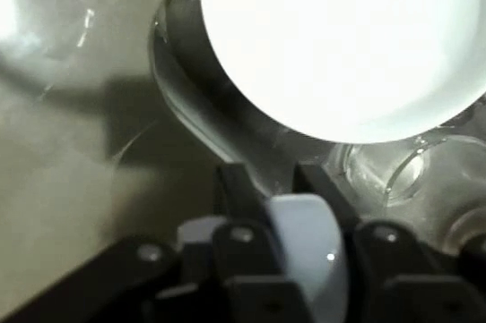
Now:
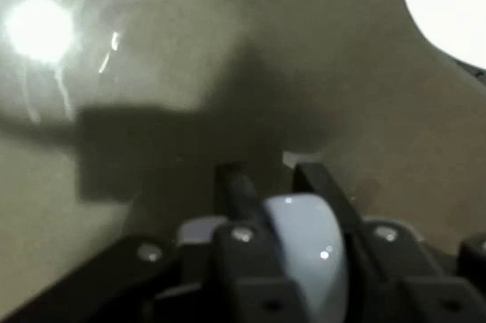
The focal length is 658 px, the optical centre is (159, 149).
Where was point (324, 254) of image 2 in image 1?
moved
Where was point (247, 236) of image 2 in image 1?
on the gripper
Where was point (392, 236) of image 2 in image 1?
on the gripper
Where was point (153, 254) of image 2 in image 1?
on the gripper
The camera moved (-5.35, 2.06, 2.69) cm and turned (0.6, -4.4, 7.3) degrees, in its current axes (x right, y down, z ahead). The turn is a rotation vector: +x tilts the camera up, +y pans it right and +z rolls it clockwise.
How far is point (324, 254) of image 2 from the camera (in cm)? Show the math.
Match in image 1: it moved, so can't triangulate
Estimated depth ≈ 13.1 cm
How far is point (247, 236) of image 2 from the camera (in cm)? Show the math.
Match in image 1: it moves with the camera, so can't triangulate
Estimated depth ≈ 12.7 cm
